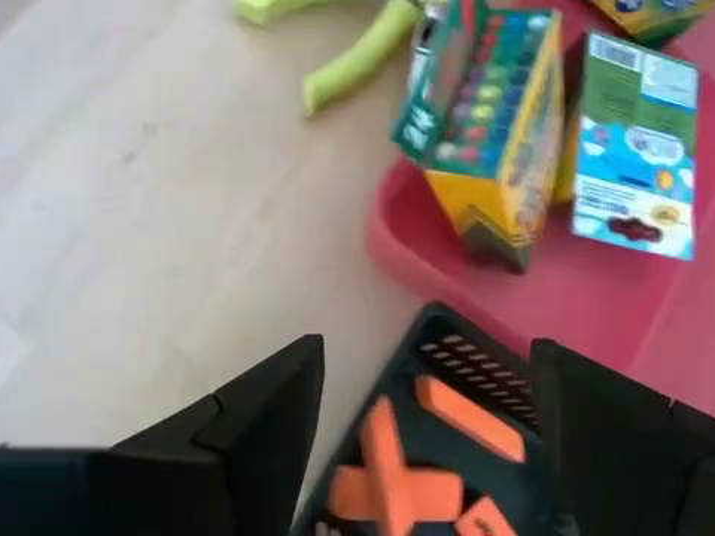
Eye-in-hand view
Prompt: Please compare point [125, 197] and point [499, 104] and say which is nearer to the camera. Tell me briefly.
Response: Point [499, 104] is closer.

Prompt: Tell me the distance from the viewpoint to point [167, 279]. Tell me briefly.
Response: 0.222m, roughly.

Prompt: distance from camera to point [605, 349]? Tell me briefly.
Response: The depth is 0.261m.

